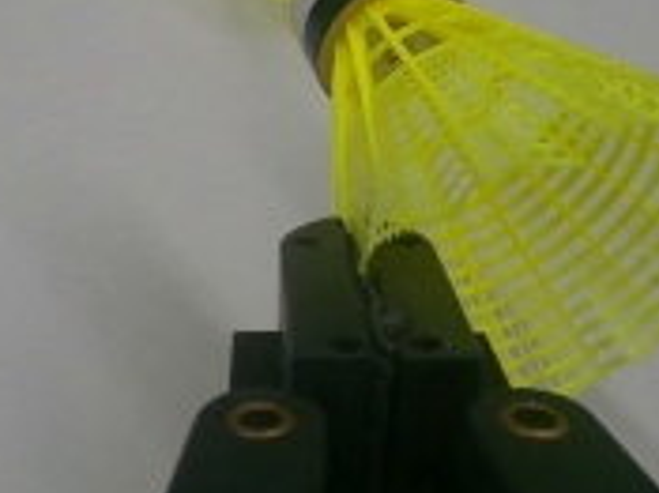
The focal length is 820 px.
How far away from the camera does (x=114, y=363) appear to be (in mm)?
172

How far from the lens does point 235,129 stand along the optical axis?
0.736 ft

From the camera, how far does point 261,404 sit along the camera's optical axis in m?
0.073

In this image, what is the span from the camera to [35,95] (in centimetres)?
21.8

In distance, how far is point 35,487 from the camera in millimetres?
152

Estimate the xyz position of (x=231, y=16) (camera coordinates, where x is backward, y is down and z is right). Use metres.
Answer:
(-0.257, -0.073, -0.031)

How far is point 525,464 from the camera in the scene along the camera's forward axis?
6.7 cm

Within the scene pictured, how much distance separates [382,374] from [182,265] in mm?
119

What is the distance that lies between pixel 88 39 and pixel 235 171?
0.066 m

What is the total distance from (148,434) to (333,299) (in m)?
0.089

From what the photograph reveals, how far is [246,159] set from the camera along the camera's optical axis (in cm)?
21.8

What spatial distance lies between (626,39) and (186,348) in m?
0.200

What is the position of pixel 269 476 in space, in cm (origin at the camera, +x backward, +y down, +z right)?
(-6.5, 1.8, -0.5)

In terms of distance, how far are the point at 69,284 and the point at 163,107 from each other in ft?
0.212

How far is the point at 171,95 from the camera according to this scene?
0.228m

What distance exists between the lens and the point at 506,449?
69mm

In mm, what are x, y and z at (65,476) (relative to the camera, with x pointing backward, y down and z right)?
(-155, 44, -51)
